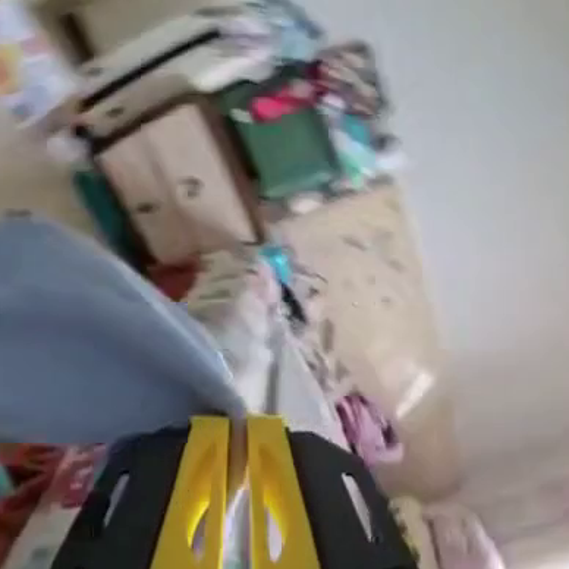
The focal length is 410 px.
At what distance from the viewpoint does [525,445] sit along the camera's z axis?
261.8 cm

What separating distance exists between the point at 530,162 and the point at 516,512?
6.977 feet

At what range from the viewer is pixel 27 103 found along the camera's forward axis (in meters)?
1.225

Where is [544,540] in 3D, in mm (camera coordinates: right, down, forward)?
(1690, 1430, 1924)

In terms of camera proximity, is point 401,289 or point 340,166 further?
point 401,289

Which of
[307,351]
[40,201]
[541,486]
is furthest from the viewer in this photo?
[541,486]

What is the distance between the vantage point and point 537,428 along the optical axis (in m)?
2.572

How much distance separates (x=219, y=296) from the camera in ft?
3.737

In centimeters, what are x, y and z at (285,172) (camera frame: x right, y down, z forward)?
(0.8, -49.1, 180.6)

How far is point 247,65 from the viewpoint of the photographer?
5.102 ft

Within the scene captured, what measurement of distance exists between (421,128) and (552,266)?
1.101 meters

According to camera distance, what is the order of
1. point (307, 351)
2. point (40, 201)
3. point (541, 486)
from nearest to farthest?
point (40, 201)
point (307, 351)
point (541, 486)

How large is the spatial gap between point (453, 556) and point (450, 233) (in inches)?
65.46

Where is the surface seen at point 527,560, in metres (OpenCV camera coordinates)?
(1.553, 1.531, 1.864)

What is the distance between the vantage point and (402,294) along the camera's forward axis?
2.291 m

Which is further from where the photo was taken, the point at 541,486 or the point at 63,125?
the point at 541,486

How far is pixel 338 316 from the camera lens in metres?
2.273

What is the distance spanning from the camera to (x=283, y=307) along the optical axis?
153.3cm

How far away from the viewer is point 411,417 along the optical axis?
8.433 feet

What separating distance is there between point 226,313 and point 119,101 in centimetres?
111.1

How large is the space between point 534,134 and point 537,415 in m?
1.846

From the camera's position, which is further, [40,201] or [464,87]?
[464,87]

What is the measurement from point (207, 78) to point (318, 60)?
496 mm
